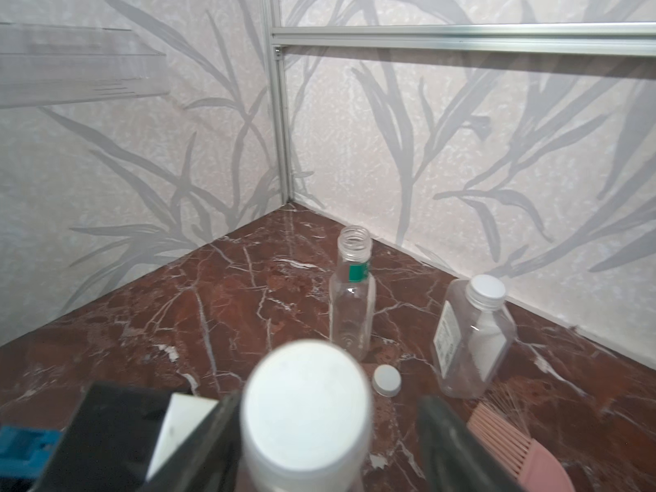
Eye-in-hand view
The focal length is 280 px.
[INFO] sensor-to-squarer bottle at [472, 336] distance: 31.8 centimetres.
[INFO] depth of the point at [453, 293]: 35.8 centimetres.
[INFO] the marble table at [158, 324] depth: 48.5 centimetres.
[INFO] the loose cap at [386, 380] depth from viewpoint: 39.3 centimetres.
